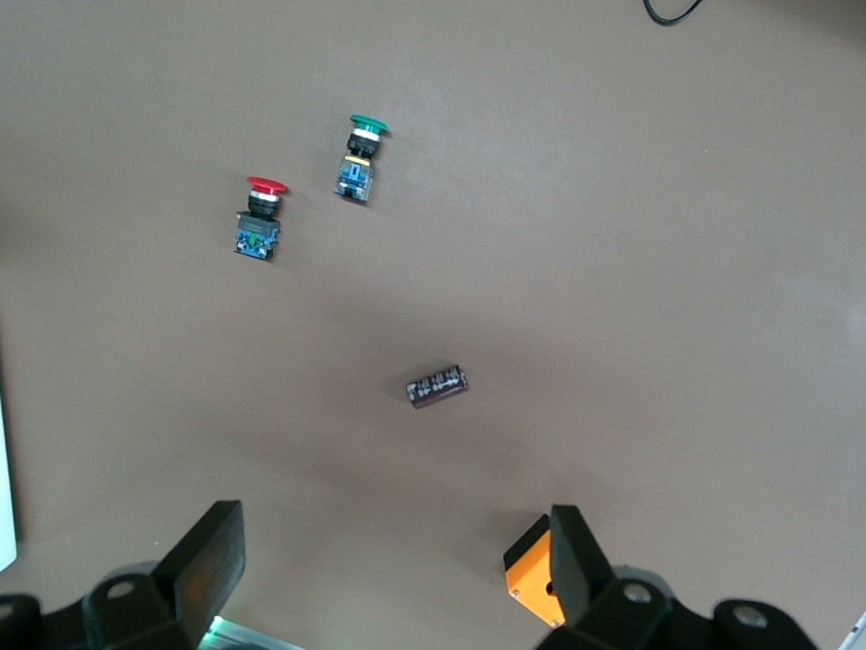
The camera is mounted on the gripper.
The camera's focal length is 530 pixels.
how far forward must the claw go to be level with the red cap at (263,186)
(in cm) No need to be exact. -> 37 centimetres
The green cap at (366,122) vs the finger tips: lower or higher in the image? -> Higher
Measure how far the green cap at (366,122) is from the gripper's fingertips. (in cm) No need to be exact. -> 43 centimetres
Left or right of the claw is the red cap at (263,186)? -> Left
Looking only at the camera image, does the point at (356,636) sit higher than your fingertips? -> No
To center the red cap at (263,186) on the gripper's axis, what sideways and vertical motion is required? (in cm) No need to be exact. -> Left: 16 centimetres and up: 16 centimetres
